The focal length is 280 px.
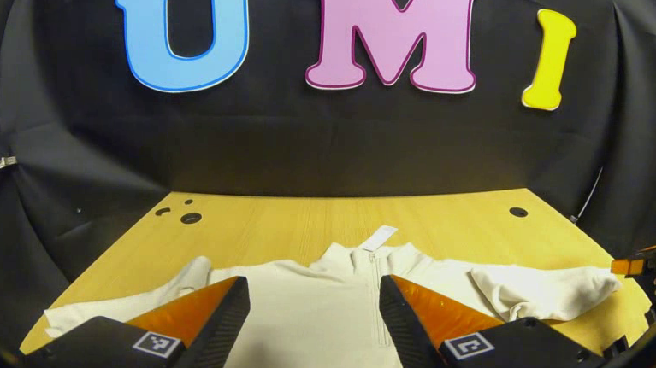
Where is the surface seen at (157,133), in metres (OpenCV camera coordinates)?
(-0.422, -0.134, 0.577)

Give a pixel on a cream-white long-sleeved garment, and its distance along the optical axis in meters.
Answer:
(318,349), 0.279 meters

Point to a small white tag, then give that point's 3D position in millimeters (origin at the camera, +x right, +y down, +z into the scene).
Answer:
(379, 237), at (104, 125, 541)

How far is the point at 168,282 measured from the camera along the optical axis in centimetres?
40.2

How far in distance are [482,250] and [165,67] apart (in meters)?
0.774

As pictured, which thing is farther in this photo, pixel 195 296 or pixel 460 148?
pixel 460 148

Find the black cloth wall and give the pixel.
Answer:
(318, 143)

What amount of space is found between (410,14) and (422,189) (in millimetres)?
479

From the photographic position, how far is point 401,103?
536 mm

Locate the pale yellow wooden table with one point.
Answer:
[282,234]

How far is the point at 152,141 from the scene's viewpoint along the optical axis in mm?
590

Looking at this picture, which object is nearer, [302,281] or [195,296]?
[195,296]

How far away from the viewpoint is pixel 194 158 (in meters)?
0.633

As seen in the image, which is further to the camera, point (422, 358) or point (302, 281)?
point (302, 281)

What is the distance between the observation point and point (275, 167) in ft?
2.144

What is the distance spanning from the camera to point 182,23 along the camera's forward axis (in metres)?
0.407

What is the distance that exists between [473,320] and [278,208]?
1.977 feet

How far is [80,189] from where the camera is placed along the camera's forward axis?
0.556 m

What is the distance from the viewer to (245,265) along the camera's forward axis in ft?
1.526

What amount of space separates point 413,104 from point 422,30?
0.588 ft

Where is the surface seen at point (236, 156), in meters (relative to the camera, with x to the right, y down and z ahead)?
(-0.220, -0.073, 0.631)
